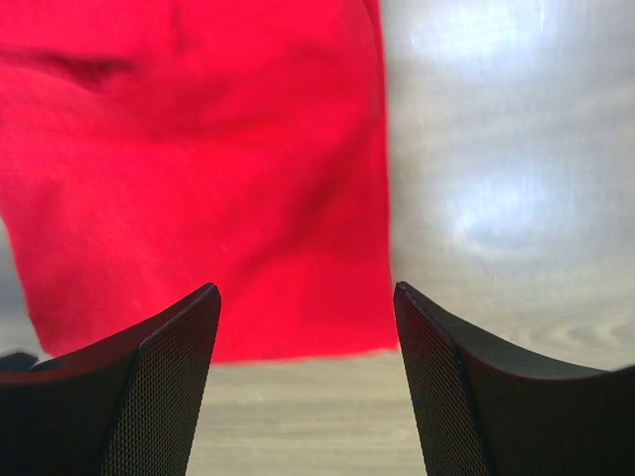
Q: Which one is more distant from the lens: the spot at (362, 344) or the spot at (261, 207)?
A: The spot at (362, 344)
Q: The red shirt at (198, 149) is how far from the spot at (458, 21)? A rough figure will do.
A: 132mm
Q: Determine whether the red shirt at (198, 149) is positioned farther from the camera than the spot at (85, 393). (Y/N)
A: Y
Q: Where along the depth axis is the spot at (458, 21), counting from the camera? A rough figure will do.
A: 169mm
Q: Is the spot at (412, 461) less than 400mm away from where the picture was taken? (Y/N)
A: Y
Q: Which is the closer of the two, the spot at (383, 340) or the spot at (451, 15)?
A: The spot at (451, 15)
Q: Roughly how far is the spot at (85, 393) from the spot at (451, 15) in the actual scene? A rough figure will do.
A: 189mm
